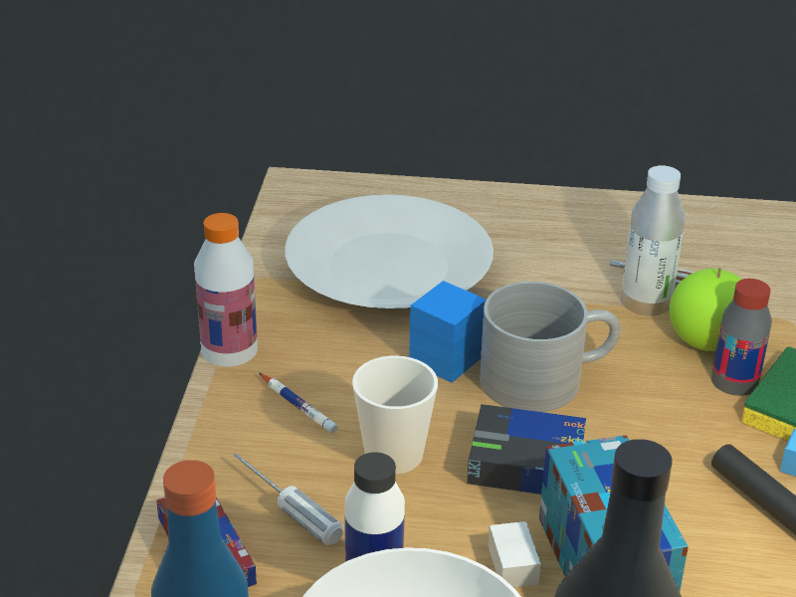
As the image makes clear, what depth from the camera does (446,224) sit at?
1.456m

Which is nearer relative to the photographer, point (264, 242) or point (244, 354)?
point (244, 354)

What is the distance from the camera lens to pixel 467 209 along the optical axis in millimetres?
1511

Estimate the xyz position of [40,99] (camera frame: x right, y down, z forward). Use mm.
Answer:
(-784, -437, 3046)

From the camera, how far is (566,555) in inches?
41.58

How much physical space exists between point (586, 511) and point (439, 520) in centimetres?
14.7

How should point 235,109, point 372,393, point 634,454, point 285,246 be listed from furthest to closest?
point 235,109
point 285,246
point 372,393
point 634,454

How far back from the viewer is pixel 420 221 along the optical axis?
146.6 cm

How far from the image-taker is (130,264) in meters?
2.519

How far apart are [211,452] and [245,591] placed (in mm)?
326

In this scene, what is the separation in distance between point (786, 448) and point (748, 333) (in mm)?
112

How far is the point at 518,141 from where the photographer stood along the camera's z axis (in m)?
2.918

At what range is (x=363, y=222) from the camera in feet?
4.811

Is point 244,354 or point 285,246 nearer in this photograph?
point 244,354

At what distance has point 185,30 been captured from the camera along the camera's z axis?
3352 millimetres

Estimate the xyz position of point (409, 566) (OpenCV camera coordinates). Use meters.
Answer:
(0.008, 0.195, 1.009)

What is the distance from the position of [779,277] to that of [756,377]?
200mm
